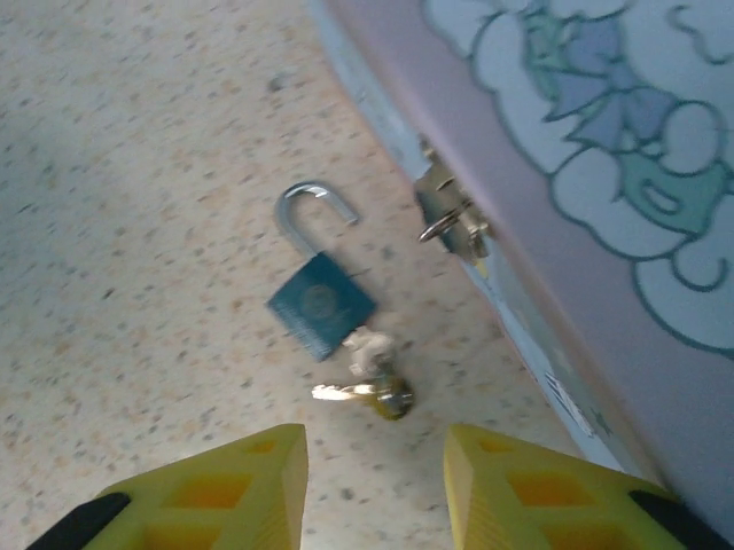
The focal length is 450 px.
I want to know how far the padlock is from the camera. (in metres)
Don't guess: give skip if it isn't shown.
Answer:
0.135
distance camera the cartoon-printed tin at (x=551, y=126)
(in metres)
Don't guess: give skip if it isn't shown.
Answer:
0.066
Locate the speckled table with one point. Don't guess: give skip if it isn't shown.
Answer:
(x=138, y=172)
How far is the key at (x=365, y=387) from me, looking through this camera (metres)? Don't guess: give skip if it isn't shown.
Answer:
0.136
